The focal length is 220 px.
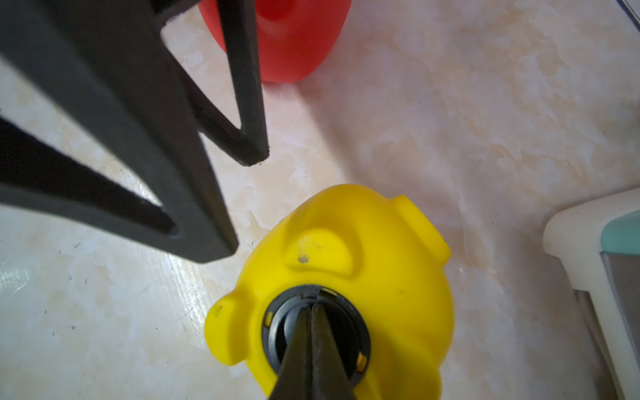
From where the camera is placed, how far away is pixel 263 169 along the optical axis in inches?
7.81

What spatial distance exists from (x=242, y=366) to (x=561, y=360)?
0.26 metres

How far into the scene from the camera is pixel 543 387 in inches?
7.06

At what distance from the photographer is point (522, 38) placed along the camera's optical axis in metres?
0.22

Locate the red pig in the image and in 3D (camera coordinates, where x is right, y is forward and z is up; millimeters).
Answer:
[294,41], at (-11, 138, 86)

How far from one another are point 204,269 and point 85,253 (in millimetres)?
100

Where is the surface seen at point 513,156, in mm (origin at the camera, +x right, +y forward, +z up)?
(185, 204, 30)

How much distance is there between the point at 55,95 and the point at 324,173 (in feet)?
0.57

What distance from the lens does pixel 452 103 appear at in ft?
0.69

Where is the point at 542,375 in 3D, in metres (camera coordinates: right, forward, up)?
(0.186, 0.180, -0.137)

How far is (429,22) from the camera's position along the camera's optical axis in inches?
8.70

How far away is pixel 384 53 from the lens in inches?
8.49

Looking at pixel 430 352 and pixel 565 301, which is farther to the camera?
pixel 565 301

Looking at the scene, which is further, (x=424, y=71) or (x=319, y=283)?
(x=424, y=71)

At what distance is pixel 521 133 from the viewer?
20.7 cm

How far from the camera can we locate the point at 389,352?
0.09m

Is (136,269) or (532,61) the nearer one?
(136,269)

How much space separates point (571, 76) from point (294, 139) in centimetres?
27.3
